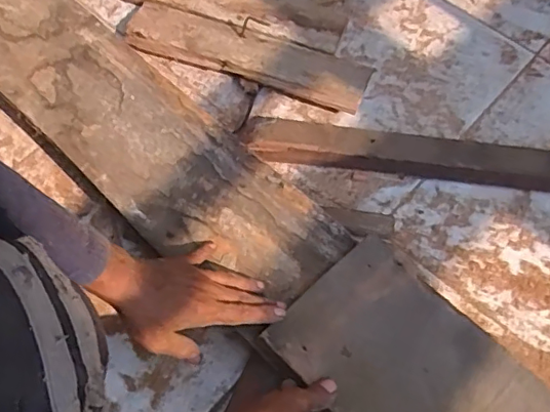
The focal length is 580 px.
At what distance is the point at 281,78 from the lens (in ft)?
2.60

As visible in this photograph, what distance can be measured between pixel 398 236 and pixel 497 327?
0.15 meters

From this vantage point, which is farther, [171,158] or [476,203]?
[476,203]

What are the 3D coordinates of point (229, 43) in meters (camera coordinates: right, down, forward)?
(-0.066, -0.231, 0.822)

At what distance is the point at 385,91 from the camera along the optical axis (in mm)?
847

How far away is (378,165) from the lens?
76.5 centimetres

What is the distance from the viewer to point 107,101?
0.68 meters

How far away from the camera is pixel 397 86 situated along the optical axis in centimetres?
84.8

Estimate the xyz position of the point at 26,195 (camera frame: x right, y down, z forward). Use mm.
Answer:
(-190, -8, 421)

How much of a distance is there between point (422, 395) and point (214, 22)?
1.903 feet

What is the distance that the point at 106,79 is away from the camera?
0.70 meters

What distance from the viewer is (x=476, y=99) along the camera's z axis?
85.1 centimetres

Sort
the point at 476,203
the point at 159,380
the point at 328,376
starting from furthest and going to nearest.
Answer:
the point at 476,203
the point at 159,380
the point at 328,376

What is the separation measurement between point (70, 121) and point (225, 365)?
1.102 feet

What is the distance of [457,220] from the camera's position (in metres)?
0.76

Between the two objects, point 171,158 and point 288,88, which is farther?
point 288,88

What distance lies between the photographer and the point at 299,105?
2.664 ft

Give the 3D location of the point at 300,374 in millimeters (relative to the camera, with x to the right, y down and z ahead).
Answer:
(23, 160, 548)

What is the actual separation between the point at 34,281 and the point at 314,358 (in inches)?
13.08

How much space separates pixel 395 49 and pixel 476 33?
13.0cm

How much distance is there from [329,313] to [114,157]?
0.30 meters

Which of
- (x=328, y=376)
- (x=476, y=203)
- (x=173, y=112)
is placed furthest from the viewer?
(x=476, y=203)

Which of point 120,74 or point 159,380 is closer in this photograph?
point 159,380
